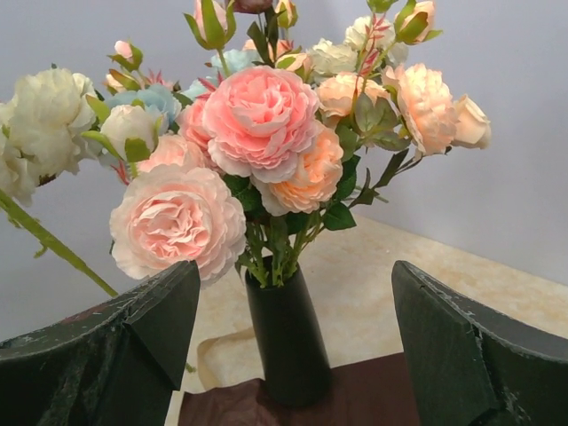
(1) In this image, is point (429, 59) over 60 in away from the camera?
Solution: no
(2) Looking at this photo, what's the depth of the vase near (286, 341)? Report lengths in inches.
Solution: around 19.3 in
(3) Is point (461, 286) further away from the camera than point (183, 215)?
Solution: yes
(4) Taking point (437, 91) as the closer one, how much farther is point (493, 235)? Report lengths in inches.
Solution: around 17.6 in
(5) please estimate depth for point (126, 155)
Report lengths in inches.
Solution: around 8.0 in
